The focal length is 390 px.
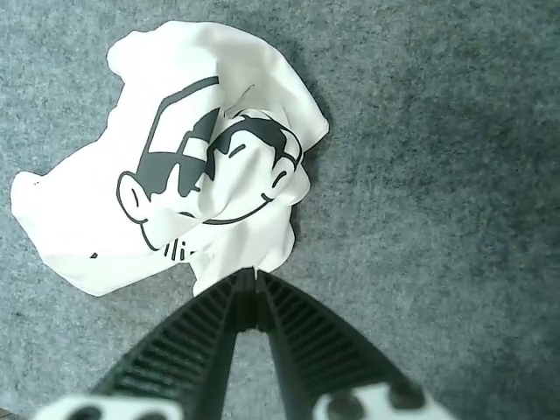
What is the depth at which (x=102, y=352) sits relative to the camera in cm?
29.1

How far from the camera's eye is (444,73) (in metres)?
0.238

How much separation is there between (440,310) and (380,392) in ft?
0.640

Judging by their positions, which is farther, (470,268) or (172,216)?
(470,268)

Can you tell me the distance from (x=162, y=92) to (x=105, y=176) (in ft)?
0.189

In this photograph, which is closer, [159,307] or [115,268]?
[115,268]

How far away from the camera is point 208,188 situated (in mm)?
183

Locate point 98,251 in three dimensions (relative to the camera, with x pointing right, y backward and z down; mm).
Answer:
(-103, -226, 23)

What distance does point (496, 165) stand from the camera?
0.239 metres

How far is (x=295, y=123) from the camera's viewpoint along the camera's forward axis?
0.240m

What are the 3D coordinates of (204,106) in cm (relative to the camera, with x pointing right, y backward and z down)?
(-3.3, -17.6, -4.7)

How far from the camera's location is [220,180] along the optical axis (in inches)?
7.37

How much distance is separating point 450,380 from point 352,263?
0.312 ft

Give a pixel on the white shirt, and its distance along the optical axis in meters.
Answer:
(175, 140), 0.179 meters

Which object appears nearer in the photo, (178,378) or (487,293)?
(178,378)

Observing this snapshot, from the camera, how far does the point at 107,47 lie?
0.271 meters

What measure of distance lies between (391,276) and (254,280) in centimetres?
14.9

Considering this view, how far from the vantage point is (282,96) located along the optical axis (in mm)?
236
